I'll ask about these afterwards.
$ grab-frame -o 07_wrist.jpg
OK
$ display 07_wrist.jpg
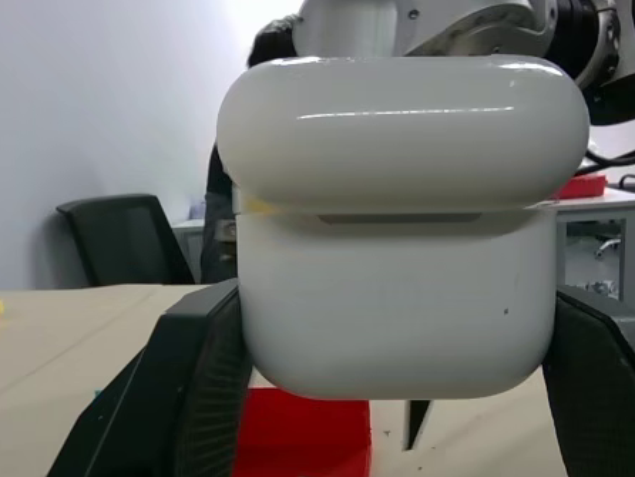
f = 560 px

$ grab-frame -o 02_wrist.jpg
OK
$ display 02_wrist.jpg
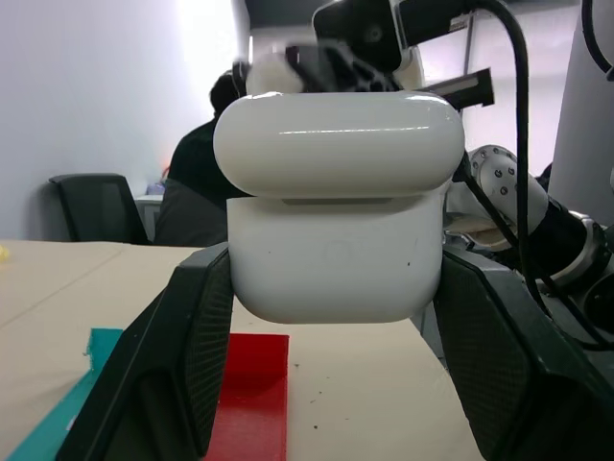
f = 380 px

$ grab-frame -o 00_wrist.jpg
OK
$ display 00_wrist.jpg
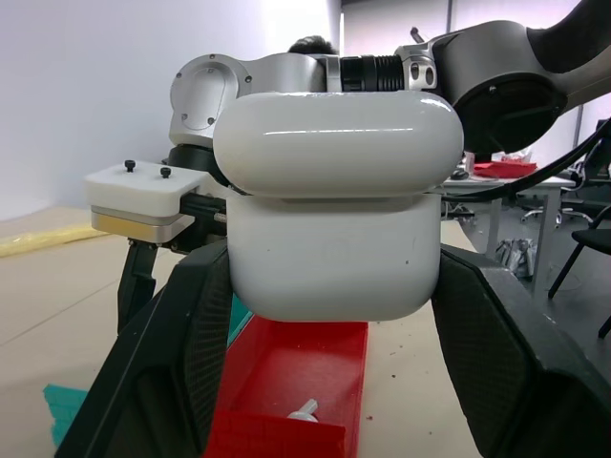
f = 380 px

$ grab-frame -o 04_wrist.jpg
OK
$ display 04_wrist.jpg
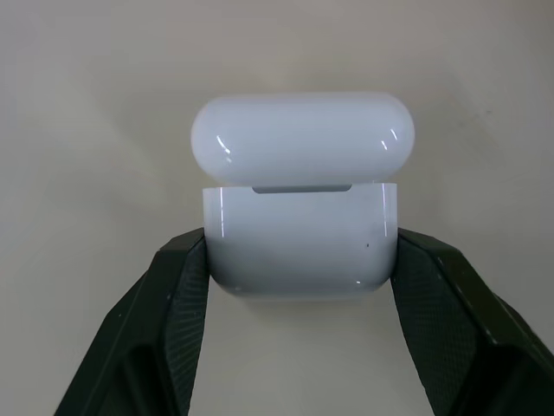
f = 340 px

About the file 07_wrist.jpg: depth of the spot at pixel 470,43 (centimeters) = 23.6
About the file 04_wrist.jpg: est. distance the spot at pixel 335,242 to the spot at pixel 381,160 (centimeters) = 2.2
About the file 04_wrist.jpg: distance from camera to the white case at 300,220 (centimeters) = 8.1
